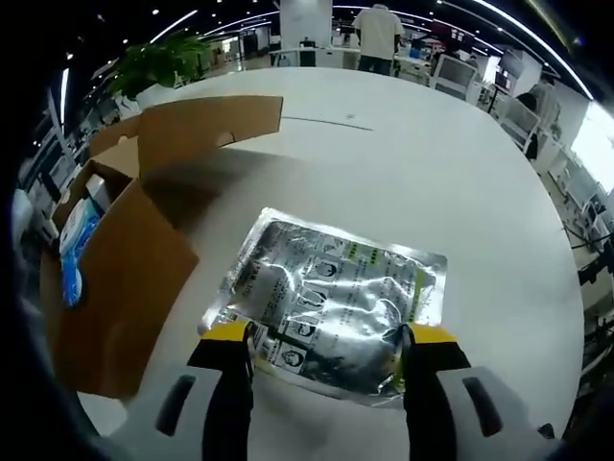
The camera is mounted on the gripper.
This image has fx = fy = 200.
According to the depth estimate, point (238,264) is 14 cm from the camera.
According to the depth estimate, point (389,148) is 24 cm from the camera.
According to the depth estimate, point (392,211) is 17 cm from the camera.
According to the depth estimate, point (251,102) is 13 cm from the camera.
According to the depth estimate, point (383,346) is 10 cm from the camera.
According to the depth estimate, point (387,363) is 10 cm from the camera.
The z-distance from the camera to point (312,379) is 9 cm.
